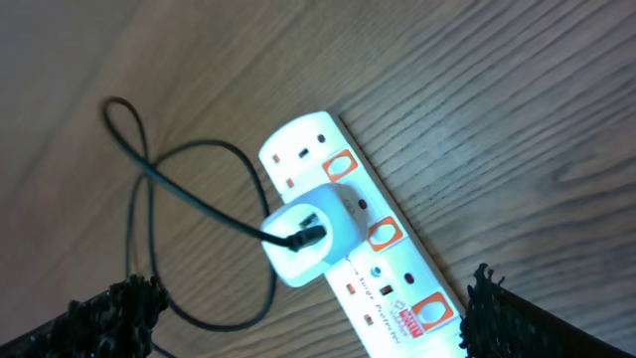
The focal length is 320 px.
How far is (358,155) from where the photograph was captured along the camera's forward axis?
22.6cm

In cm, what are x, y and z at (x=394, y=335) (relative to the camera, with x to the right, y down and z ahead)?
(5.0, 10.1, 20.4)

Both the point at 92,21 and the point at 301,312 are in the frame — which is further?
the point at 92,21

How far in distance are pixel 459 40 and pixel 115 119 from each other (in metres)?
0.39

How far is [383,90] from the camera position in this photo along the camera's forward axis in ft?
0.77

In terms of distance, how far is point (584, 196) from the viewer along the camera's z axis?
17.8 centimetres

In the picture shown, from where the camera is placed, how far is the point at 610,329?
0.17 m

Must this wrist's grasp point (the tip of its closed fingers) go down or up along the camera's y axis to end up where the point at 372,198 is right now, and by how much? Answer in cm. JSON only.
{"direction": "up", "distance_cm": 2.1}

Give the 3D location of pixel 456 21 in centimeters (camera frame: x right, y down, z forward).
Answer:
(9.2, -10.2, 20.9)

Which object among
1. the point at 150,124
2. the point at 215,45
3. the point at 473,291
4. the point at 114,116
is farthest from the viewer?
the point at 114,116

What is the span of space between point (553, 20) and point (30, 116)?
0.58 m

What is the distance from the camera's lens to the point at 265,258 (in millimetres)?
286

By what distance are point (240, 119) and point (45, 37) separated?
26.0 centimetres

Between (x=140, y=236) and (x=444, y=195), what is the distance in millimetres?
335

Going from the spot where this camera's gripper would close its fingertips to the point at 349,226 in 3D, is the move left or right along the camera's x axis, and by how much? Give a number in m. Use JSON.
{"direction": "right", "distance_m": 0.020}

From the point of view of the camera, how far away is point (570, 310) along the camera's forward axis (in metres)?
0.18

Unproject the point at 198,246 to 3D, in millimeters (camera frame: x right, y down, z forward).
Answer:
(-119, 70, 327)

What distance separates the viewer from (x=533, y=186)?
190mm

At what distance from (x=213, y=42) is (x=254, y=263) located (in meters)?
0.22

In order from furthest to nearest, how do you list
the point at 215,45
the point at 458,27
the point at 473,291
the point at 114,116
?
1. the point at 114,116
2. the point at 215,45
3. the point at 458,27
4. the point at 473,291

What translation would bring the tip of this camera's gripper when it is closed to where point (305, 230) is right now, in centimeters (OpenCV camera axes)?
(-0.5, -0.5, 8.6)

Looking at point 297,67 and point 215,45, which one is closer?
point 297,67

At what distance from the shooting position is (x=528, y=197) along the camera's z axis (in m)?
0.19

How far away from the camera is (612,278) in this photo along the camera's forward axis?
17.3 cm

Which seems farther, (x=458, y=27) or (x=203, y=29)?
(x=203, y=29)

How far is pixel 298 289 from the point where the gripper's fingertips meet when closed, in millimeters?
185

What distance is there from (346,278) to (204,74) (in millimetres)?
239
